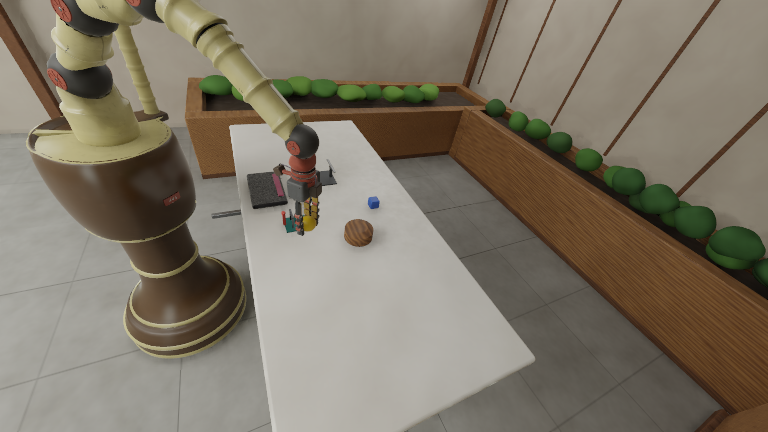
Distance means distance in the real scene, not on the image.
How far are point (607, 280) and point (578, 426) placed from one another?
3.581 ft

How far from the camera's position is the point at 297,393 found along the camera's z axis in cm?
76.6

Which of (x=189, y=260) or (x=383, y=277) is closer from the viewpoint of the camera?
(x=383, y=277)

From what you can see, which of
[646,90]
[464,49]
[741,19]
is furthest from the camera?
[464,49]

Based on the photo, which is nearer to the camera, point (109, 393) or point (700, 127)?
point (109, 393)

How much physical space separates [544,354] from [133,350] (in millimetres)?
2245

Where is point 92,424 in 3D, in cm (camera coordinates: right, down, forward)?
(-121.9, 87.2, 121.3)

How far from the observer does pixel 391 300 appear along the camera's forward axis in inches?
40.21

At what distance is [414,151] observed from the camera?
328.7 cm

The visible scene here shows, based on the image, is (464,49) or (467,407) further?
(464,49)

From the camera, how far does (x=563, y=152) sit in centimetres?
264.7

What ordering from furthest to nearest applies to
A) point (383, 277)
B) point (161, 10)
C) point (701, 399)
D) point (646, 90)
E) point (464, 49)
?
point (464, 49) > point (646, 90) > point (701, 399) > point (383, 277) > point (161, 10)

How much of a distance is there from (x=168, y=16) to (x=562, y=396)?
2.220 meters

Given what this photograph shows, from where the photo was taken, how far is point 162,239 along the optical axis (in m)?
1.153

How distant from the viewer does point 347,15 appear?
10.004 feet

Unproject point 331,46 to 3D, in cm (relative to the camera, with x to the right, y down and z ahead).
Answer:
(-57.5, -185.6, 317.8)

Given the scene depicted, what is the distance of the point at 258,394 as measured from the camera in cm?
138.2

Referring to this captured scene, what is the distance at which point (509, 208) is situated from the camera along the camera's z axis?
9.292 ft

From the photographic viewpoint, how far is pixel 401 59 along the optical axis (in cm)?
359.5

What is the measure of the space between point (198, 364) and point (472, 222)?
7.181 ft

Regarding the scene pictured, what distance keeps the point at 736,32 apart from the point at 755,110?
546 millimetres

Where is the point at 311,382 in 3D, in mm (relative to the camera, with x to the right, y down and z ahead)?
(-197, 453, 790)

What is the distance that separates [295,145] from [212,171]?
7.279 feet
